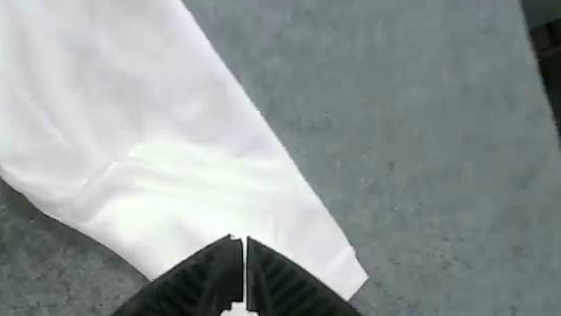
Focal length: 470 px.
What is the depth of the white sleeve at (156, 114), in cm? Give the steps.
Physical size ≈ 13.8 cm
Opposite edges: (33, 201), (225, 67)
Size in the image = sqrt((225 - 33)^2 + (201 - 67)^2) = 234 px
Distance from the camera = focal length * physical size / size in the image = 470 * 13.8 / 234 = 27.7 cm
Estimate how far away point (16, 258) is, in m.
0.264
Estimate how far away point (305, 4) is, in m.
0.324
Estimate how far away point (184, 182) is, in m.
0.294
